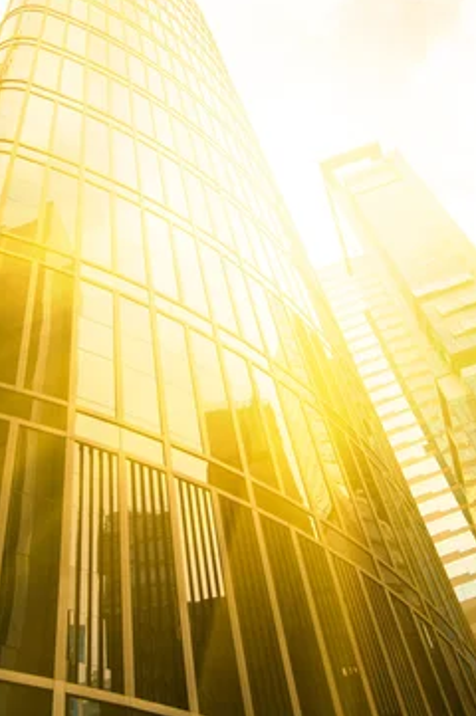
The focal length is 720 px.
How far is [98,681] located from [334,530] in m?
8.07

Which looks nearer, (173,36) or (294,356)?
(294,356)

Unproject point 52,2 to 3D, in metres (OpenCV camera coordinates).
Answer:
(-7.64, -14.60, 29.34)

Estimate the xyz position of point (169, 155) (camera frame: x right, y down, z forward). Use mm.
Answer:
(-2426, -7127, 25319)

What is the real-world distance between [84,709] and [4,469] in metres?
3.88

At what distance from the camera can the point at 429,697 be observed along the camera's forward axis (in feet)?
50.7

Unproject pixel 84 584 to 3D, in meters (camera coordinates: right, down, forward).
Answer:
(-2.32, 3.41, 10.73)

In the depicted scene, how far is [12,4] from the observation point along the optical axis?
29.8 meters

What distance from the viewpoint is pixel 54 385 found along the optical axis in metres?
13.5

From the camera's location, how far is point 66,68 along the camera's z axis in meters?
25.2

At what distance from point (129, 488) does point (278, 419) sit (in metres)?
6.20

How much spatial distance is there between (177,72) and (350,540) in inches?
938

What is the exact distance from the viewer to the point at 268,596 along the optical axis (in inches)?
520

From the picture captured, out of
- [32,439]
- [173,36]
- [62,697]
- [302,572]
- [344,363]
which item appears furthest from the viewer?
[173,36]

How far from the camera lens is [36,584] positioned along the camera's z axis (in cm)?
1029

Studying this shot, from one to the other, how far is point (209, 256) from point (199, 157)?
22.8 feet

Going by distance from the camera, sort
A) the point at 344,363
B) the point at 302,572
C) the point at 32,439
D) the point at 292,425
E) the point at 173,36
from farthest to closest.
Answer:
the point at 173,36 → the point at 344,363 → the point at 292,425 → the point at 302,572 → the point at 32,439

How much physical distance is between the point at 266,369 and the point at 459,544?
6227 centimetres

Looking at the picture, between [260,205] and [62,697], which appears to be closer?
[62,697]

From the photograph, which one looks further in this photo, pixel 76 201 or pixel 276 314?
pixel 276 314

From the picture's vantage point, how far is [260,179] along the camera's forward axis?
107 feet

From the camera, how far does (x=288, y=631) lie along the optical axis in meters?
12.9

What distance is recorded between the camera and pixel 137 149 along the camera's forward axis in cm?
2387
